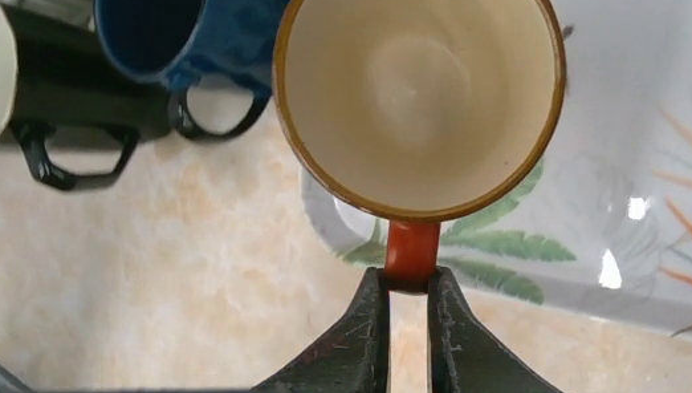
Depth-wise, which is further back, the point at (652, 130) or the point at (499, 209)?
Seen from the camera, of the point at (652, 130) and the point at (499, 209) the further one is the point at (499, 209).

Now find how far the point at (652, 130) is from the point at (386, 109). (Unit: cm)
The 3D distance between the point at (386, 109) and the point at (652, 130) comes to 15.2 cm.

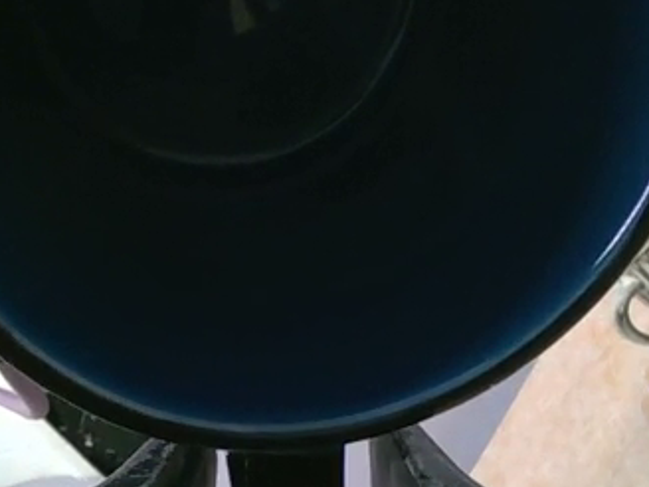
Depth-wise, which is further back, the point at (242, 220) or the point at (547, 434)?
Seen from the camera, of the point at (242, 220) and the point at (547, 434) the further one is the point at (547, 434).

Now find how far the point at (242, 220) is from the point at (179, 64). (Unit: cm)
The 3D distance between the point at (179, 64) and the point at (242, 220) comes to 2.7 cm.

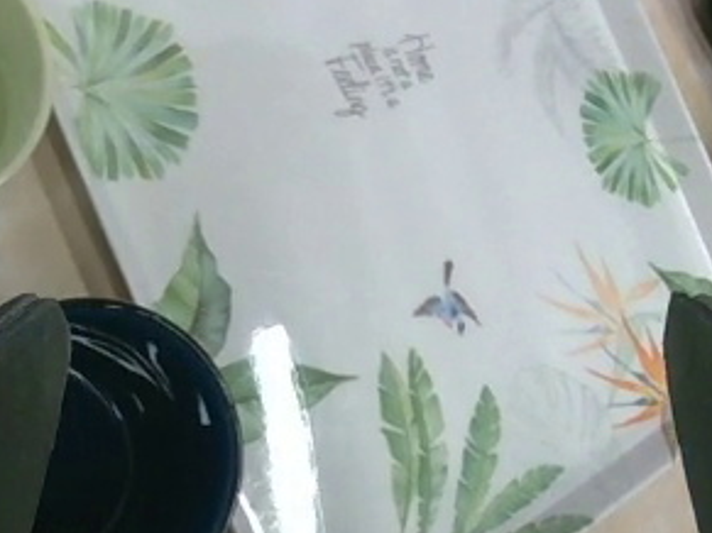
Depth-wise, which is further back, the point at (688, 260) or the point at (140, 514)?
Seen from the camera, of the point at (688, 260) and the point at (140, 514) the further one is the point at (688, 260).

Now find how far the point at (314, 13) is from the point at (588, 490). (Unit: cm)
The 3D distance between the point at (588, 490) and the point at (314, 13) comes to 24.0 cm.

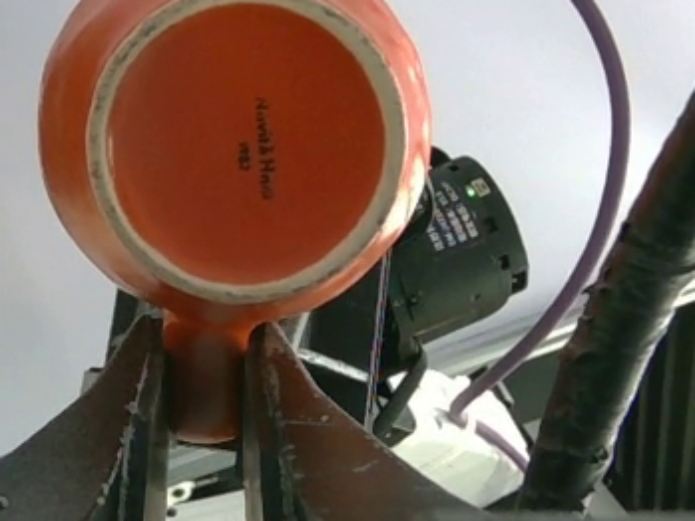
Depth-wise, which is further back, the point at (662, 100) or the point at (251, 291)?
Seen from the camera, of the point at (662, 100) and the point at (251, 291) the further one is the point at (662, 100).

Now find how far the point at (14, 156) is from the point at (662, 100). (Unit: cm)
The 3D distance between the point at (662, 100) and the point at (14, 156) comes to 61.4 cm.

